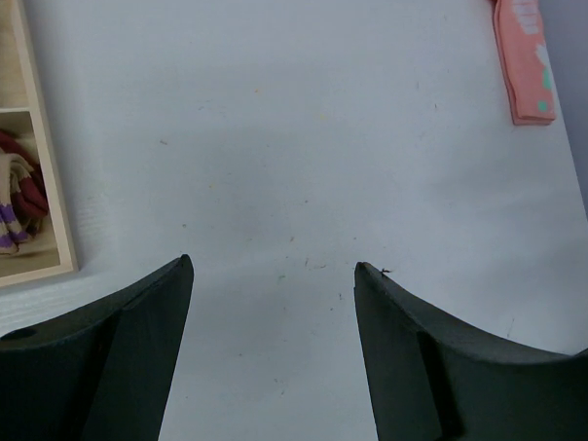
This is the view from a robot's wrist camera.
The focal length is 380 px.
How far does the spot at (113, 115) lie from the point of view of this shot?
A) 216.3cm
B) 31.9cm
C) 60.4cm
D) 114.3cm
B
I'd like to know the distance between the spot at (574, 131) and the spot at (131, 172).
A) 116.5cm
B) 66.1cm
B
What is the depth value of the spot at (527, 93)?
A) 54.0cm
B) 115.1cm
A
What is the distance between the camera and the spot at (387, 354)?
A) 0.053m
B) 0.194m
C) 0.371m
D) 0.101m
D
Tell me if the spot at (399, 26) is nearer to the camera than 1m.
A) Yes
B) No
A
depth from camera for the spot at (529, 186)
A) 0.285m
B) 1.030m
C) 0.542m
C
